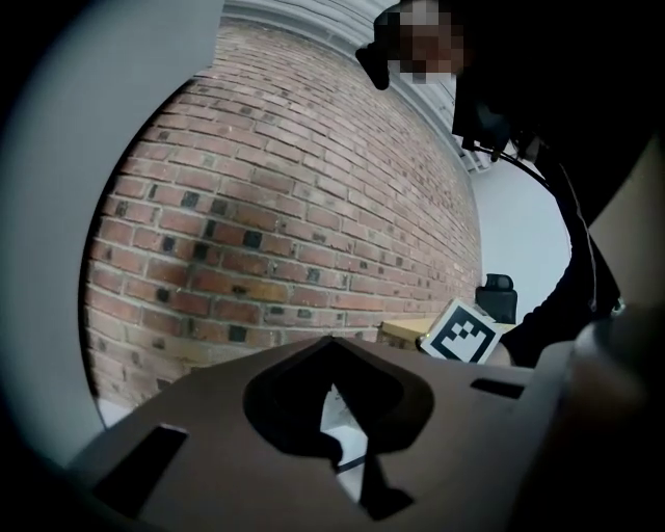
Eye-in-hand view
Is pixel (262, 272) nearer the camera than pixel (355, 307) is? Return a boolean.
Answer: true
Pixel (364, 153) or pixel (457, 150), farther from camera?
Answer: pixel (457, 150)
what is distance of pixel (235, 189) to the camera
(in cm)
Answer: 34.4
In this picture, how far from the camera is pixel (196, 307) in cm?
Answer: 28.9
What depth would a depth sensor at the camera report for pixel (215, 318) in cm?
Answer: 30.8
